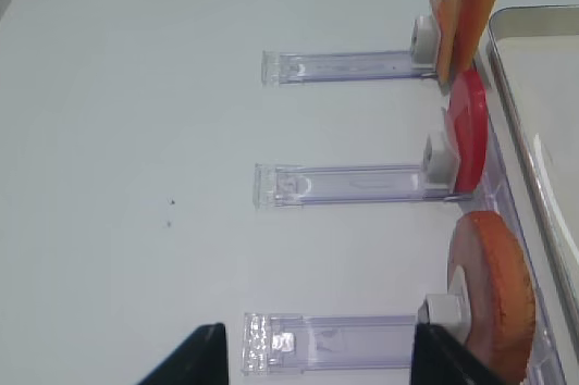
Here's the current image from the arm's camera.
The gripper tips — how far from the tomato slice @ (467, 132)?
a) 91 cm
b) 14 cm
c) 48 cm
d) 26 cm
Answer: d) 26 cm
